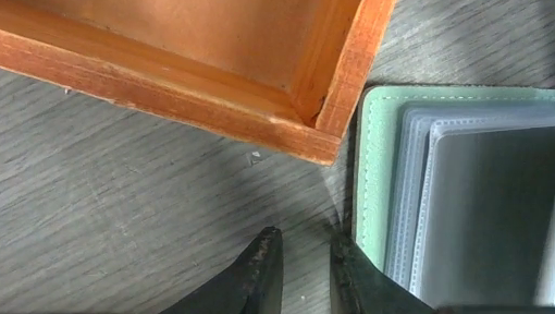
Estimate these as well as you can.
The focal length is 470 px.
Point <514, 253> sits 15.5 centimetres from the camera.
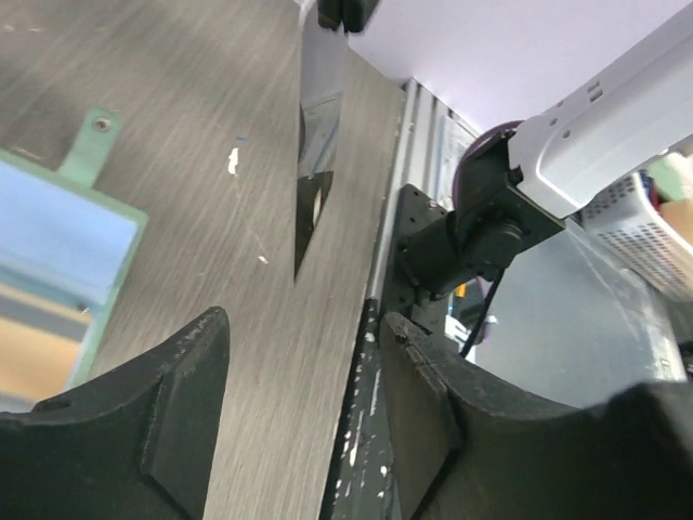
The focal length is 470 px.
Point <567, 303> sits 62.8 centimetres from the camera.
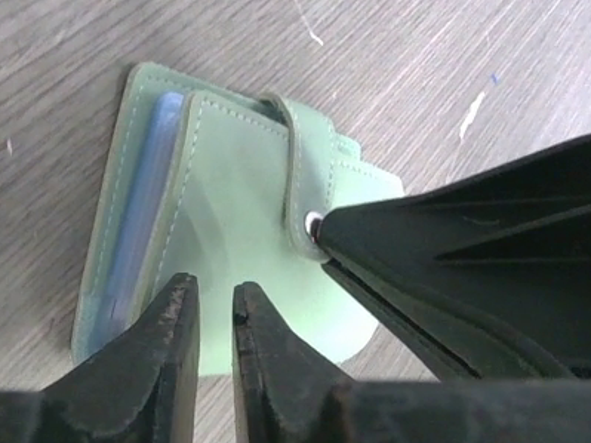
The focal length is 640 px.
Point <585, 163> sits 14.8 centimetres from the camera.
